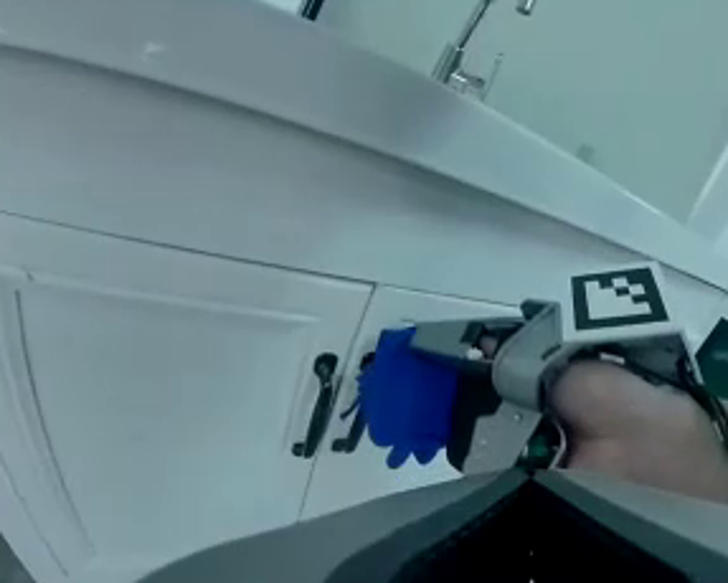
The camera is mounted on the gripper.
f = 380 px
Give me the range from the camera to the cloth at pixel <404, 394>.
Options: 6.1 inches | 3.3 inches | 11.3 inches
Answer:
11.3 inches
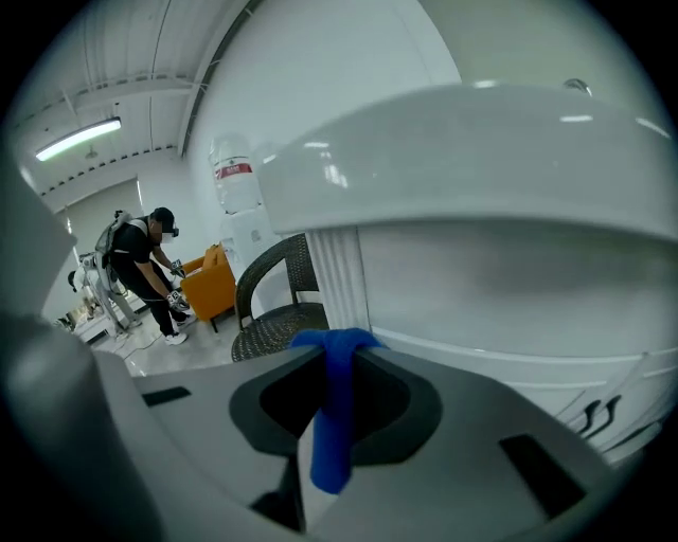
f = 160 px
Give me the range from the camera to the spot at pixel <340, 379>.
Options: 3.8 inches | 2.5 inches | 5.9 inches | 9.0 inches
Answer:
3.8 inches
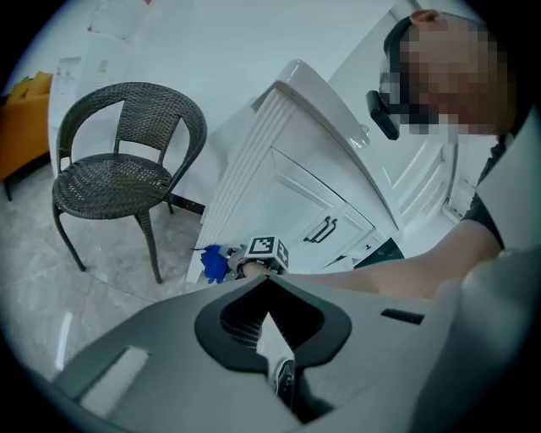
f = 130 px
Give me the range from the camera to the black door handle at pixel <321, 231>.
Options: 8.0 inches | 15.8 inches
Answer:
15.8 inches
